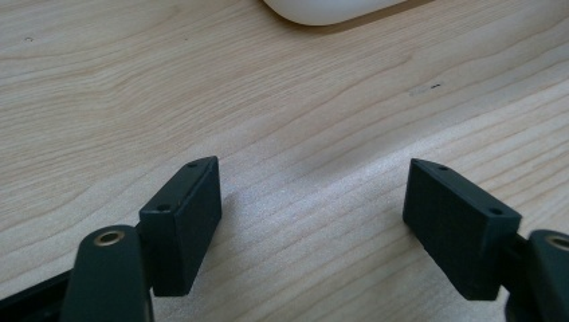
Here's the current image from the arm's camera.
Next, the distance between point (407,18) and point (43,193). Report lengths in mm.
193
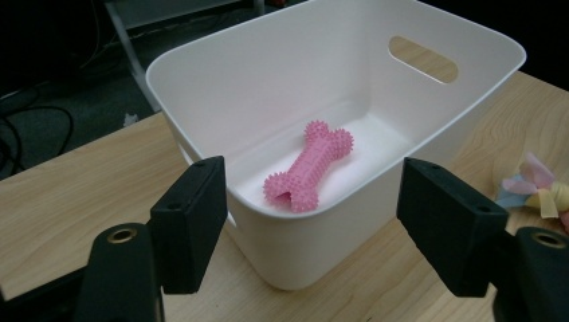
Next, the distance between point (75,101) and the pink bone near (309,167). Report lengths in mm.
1559
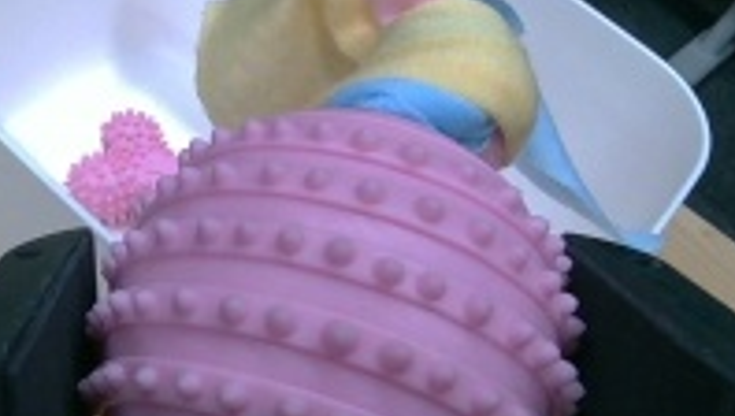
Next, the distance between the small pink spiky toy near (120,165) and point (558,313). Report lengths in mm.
279
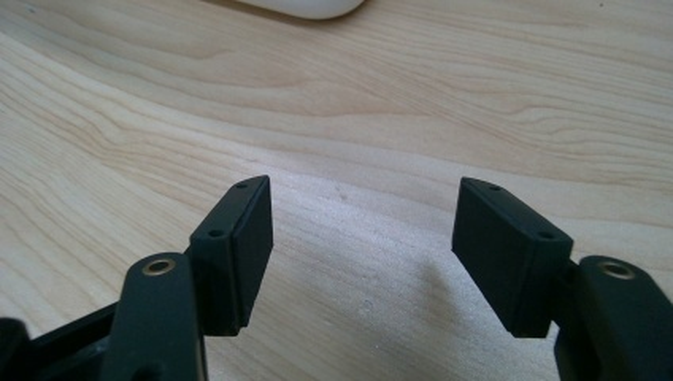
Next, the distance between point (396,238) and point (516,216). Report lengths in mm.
52
